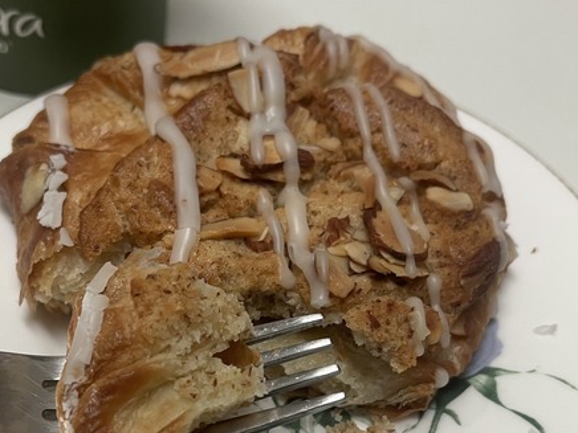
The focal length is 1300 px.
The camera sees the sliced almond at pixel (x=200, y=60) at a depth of 32cm.
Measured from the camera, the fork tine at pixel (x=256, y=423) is 28cm away.
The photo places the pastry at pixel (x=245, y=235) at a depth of 29cm.
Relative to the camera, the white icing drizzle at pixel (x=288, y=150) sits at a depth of 30cm.
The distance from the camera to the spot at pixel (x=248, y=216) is 30cm.
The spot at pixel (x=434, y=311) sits 29cm from the camera.
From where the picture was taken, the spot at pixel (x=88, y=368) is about 27cm away.
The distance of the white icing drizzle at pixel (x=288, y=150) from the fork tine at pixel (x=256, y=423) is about 7cm.
